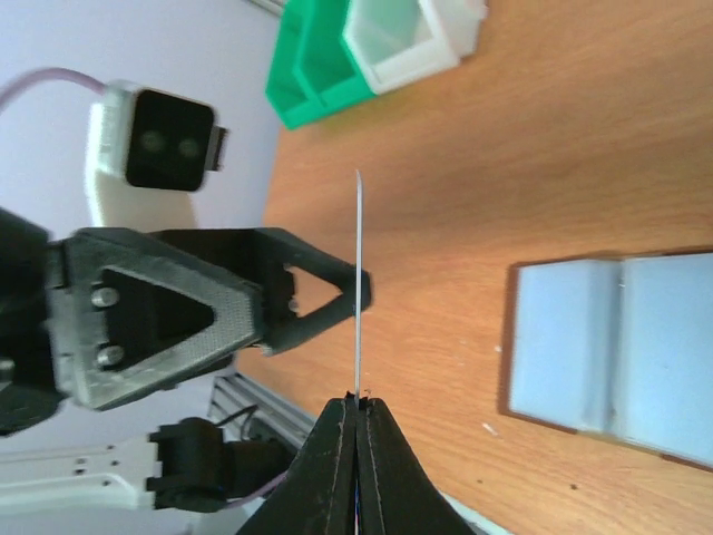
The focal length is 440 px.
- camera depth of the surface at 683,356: 20.5 cm
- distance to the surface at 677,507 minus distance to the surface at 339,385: -26.4 cm
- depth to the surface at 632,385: 22.3 cm
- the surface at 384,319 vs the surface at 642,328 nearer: the surface at 642,328
